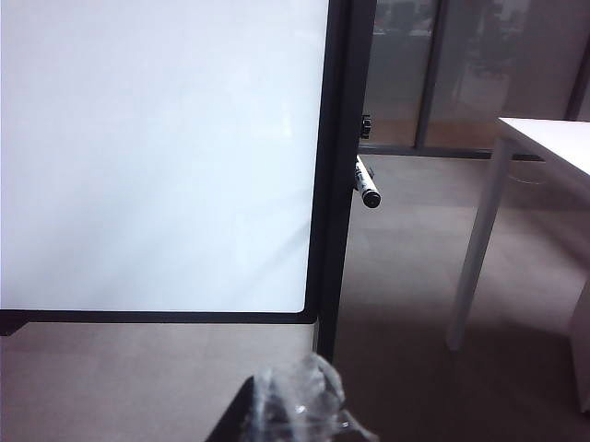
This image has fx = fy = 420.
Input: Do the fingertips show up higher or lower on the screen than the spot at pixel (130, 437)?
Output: higher
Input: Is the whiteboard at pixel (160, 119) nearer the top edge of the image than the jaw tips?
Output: yes
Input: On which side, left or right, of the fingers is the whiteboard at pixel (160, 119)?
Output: left
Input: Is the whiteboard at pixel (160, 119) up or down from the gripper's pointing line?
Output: down
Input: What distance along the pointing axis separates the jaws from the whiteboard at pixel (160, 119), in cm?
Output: about 30.6 cm
